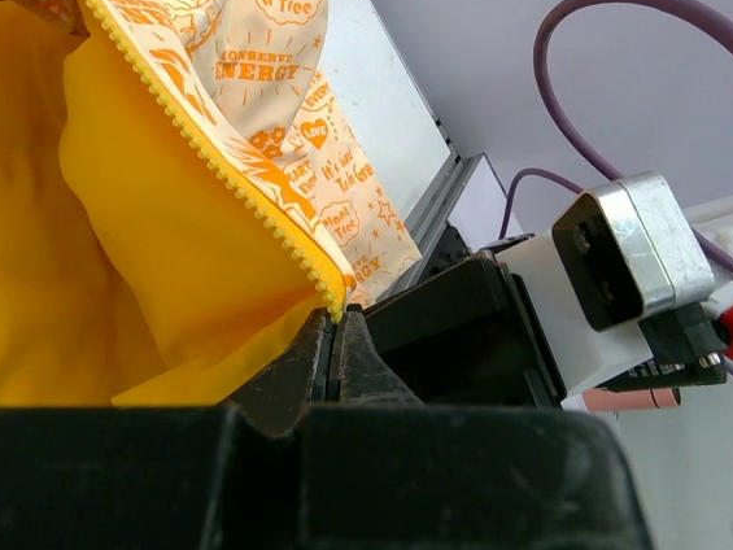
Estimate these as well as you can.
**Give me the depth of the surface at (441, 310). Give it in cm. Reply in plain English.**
In camera coordinates, the surface at (441, 310) has a depth of 18.5 cm.

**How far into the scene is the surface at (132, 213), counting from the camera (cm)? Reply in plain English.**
The surface at (132, 213) lies at roughly 18.2 cm from the camera.

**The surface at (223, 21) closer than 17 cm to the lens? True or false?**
False

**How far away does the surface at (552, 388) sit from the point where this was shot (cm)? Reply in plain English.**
The image puts the surface at (552, 388) at a depth of 18.0 cm.

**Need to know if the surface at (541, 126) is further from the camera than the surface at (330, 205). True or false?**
True

